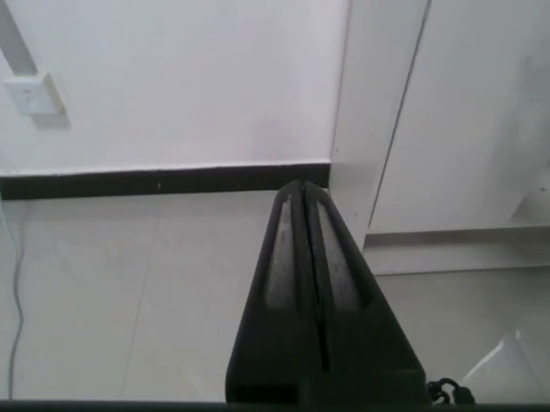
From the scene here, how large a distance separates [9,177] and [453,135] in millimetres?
745

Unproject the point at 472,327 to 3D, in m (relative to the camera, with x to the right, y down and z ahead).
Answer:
(0.311, 0.193, 0.587)

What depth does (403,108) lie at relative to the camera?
0.403 m

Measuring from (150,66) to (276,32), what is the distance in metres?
0.203

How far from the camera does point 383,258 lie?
0.645 meters

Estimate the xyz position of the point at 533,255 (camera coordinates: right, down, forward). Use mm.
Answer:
(462, 89, 668)

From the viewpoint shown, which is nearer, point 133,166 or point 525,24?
point 525,24

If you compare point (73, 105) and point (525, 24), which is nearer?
point (525, 24)

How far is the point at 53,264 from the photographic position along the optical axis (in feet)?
2.092

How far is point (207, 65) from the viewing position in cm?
59.0

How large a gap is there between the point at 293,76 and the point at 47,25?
370 millimetres

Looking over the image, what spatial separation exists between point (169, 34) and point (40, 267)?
0.444 meters

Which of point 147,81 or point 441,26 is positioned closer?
point 441,26

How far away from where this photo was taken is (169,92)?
2.011 ft

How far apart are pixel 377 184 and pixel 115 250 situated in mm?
465

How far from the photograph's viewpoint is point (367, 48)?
1.572ft

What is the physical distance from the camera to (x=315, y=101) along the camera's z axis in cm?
64.7

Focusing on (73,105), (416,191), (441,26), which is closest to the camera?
(441,26)

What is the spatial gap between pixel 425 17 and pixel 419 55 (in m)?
0.035

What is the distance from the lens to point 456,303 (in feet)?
2.020

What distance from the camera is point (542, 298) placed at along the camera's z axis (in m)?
0.629

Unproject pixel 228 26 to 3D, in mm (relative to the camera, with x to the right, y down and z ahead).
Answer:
(-70, -266, 555)

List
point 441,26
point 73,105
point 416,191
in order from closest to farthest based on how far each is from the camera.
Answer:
point 441,26 < point 416,191 < point 73,105
